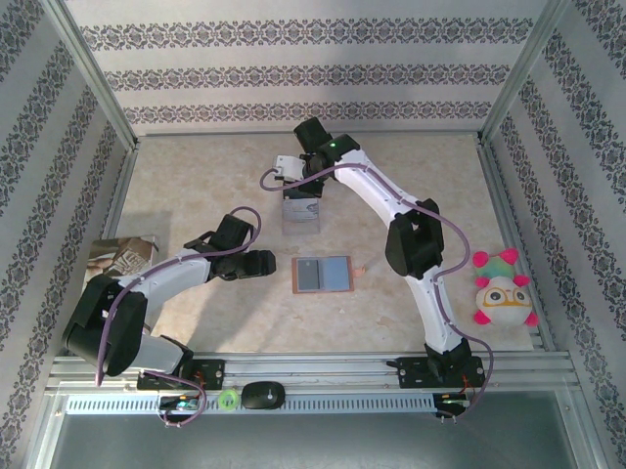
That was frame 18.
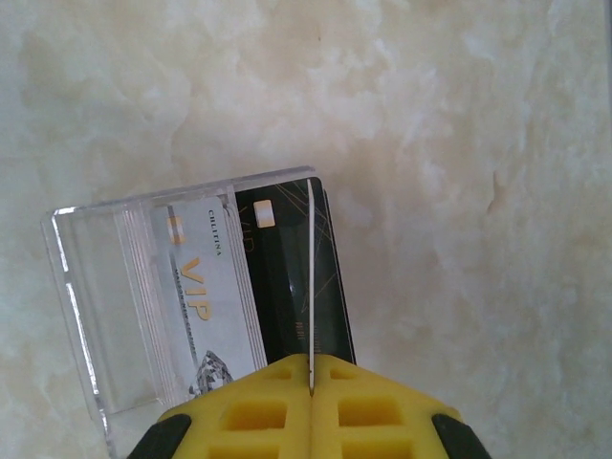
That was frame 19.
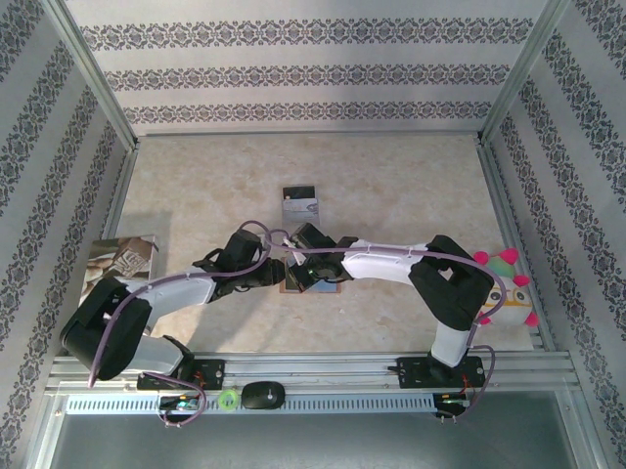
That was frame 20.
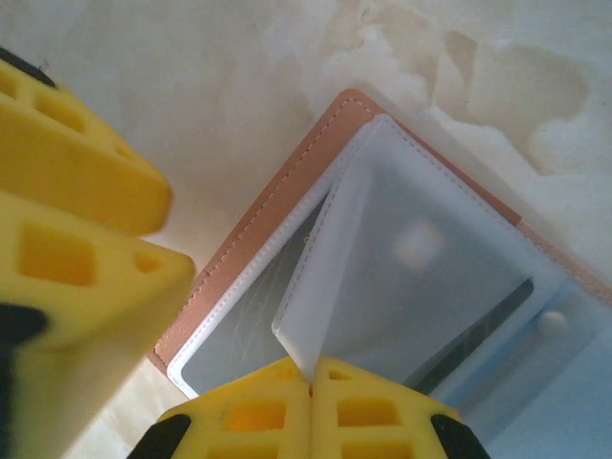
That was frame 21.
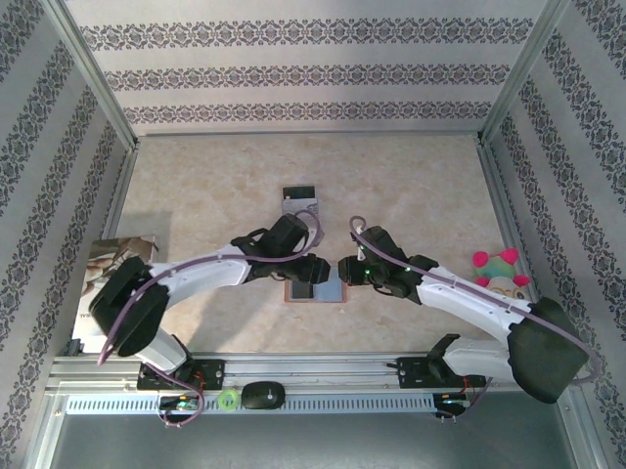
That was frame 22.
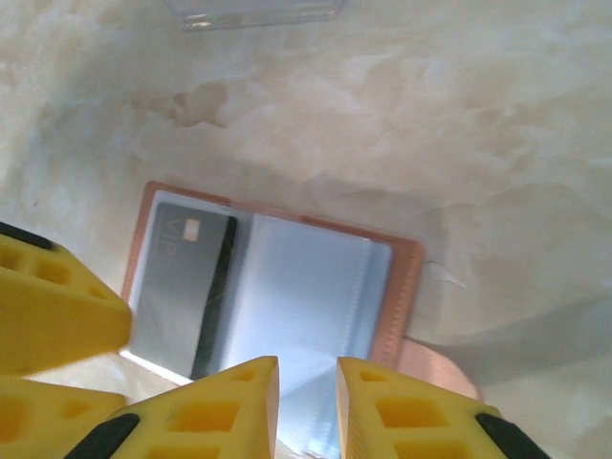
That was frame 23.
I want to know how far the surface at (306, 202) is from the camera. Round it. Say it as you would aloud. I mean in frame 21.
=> Eleven centimetres.
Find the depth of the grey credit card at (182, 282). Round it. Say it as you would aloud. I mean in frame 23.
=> Twenty centimetres.
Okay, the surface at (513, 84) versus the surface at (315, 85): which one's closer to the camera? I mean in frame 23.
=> The surface at (513, 84).
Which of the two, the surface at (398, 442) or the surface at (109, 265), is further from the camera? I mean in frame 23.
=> The surface at (109, 265).
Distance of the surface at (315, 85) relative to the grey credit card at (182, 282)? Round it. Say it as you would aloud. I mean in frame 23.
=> Twelve centimetres.
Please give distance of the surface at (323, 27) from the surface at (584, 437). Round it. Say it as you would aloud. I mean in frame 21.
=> Thirteen centimetres.
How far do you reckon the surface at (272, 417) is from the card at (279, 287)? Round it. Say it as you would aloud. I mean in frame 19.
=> Nine centimetres.
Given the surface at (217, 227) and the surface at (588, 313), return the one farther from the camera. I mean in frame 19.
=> The surface at (588, 313).
